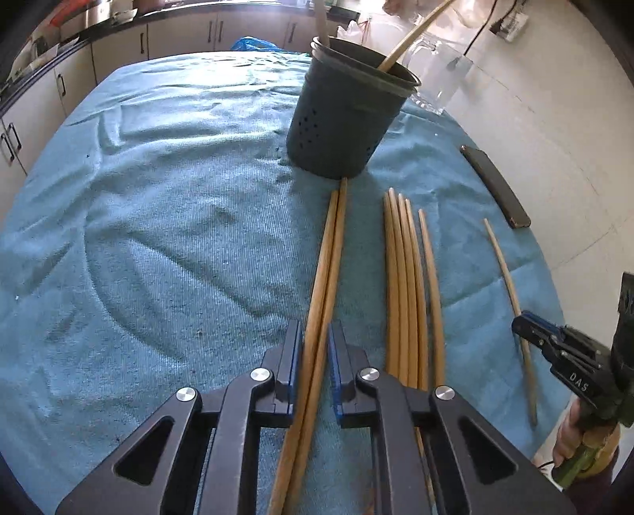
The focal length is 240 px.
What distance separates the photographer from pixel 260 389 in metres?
0.072

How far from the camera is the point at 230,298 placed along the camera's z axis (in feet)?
0.426

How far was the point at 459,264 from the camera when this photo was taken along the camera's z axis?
19.2 cm

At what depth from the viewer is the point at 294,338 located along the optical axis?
0.105 meters

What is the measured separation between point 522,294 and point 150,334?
341mm

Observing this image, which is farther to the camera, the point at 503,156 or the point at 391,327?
the point at 503,156

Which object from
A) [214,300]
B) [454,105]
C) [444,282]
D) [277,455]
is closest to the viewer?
[277,455]

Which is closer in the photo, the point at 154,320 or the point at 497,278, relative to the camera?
the point at 154,320

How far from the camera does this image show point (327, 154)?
0.171 metres

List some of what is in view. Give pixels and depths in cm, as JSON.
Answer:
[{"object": "dark utensil holder", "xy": [342, 114], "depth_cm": 13.9}]

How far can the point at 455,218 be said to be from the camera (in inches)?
8.71

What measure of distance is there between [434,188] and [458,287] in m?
0.115

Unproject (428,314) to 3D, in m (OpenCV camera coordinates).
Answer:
(0.081, 0.036, 0.158)

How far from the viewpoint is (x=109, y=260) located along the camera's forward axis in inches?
4.51

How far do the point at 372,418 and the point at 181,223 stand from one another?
150 millimetres

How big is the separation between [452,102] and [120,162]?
76.9 cm

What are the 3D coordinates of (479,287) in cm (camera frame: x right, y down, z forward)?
(15.2, 2.1, 18.7)

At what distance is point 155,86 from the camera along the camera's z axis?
21.2 centimetres
